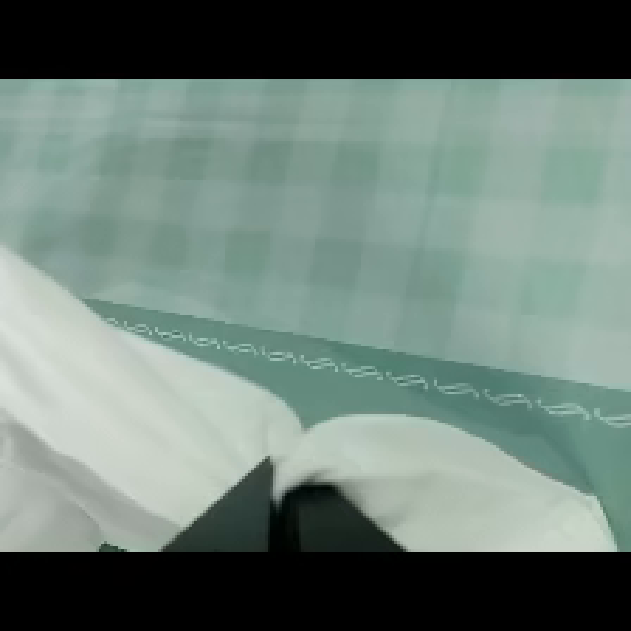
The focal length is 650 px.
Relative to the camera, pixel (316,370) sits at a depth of 50.5 centimeters.
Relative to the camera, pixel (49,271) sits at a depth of 62.5 centimeters.
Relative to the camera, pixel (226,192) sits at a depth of 55.4 centimeters.
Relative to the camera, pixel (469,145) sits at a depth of 47.7 centimeters.
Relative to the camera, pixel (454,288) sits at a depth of 46.9 centimeters.
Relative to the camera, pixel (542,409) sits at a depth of 43.6 centimeters.
